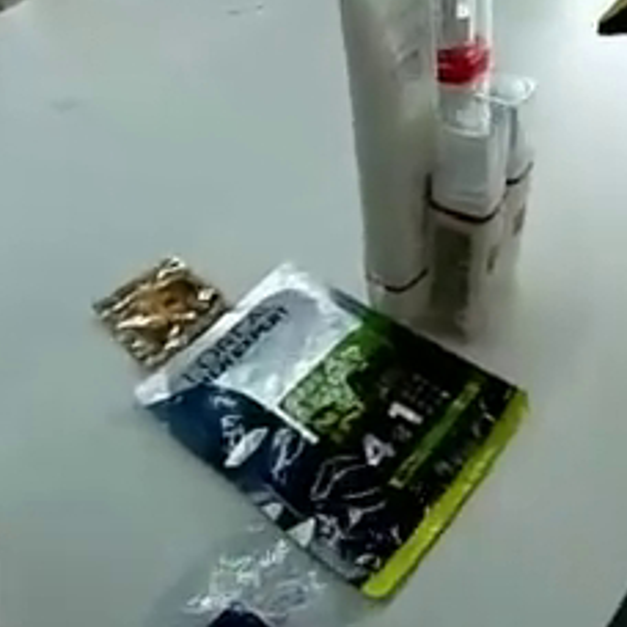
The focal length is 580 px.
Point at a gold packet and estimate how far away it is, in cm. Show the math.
Pixel: (158, 309)
Edges: (118, 343), (200, 277)
Apparent size = √((200 - 118)² + (343 - 277)²) = 105 px
Physical size ≈ 6.2 cm
Depth = focal length · physical size / apparent size = 580 · 6.2 / 105 = 34.2 cm
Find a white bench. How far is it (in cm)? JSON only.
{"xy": [39, 226], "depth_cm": 40.6}
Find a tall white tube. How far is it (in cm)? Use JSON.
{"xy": [383, 116], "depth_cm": 20.9}
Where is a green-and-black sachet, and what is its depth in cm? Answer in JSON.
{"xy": [342, 419], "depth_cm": 25.8}
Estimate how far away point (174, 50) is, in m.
0.615
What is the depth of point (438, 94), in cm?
23.5
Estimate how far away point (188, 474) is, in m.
0.249
